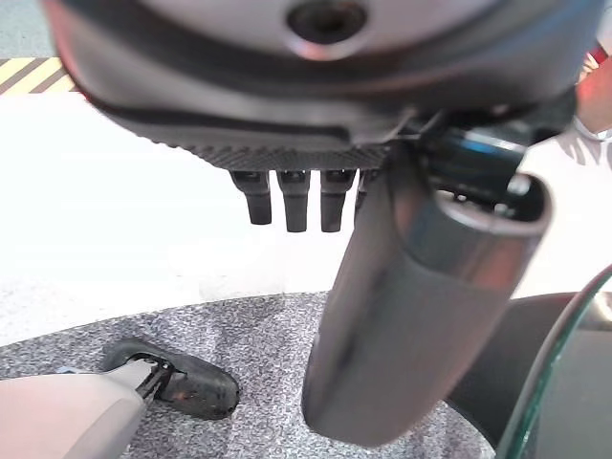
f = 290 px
Operator: Estimate how far the point at (553, 159) lies from the point at (337, 51) in the physical scene.
a: 50.0 cm
b: 104.9 cm
c: 72.4 cm
Robot: b
Operator: Depth estimate for the point at (303, 155), please.
a: 20.8 cm
b: 8.0 cm
c: 5.0 cm
d: 12.9 cm
Robot: b
Operator: Tell me if the point at (337, 51) is nearer to the camera than 3 cm.
a: No
b: Yes
Robot: a
Operator: What's the camera's distance to the point at (199, 446)?
a: 41.9 cm
b: 70.4 cm
Robot: a
Operator: Which is nearest the camera out of the point at (356, 307) and the point at (553, 159)?
a: the point at (356, 307)
b: the point at (553, 159)
Robot: a
Operator: What's the length of the vector from the point at (264, 407) to the point at (356, 307)?
a: 46.6 cm
b: 24.3 cm
Robot: a
Operator: Which sits in front relative to the camera, the point at (264, 407) or the point at (283, 169)?
a: the point at (283, 169)
b: the point at (264, 407)
Robot: a
Operator: Length of the straight line joining the point at (283, 169) and the point at (303, 155)? Use centimeters.
Robot: 1.3 cm.
